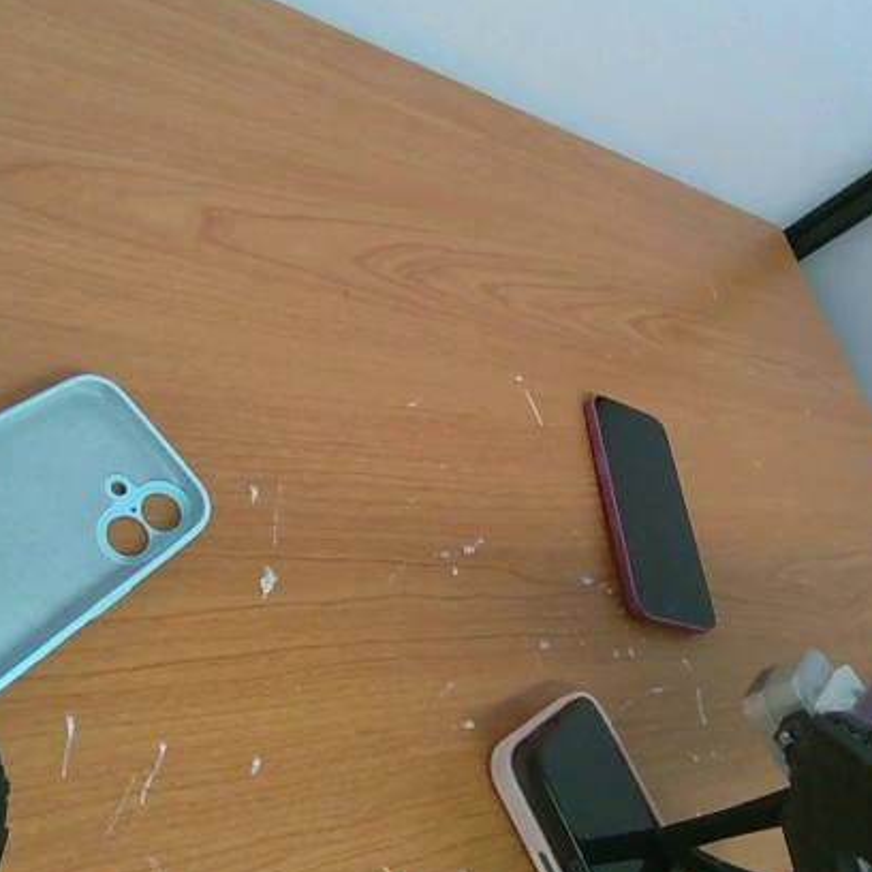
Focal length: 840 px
Prompt: If the black phone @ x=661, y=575 were pushed directly away from the centre of the photo, which way would it move in the image, left or right?
Options: right | left
Response: right

Prompt: Where would you grab the black phone, its left or right side, to pull it in toward the middle of the image?
Options: right | left
Response: left

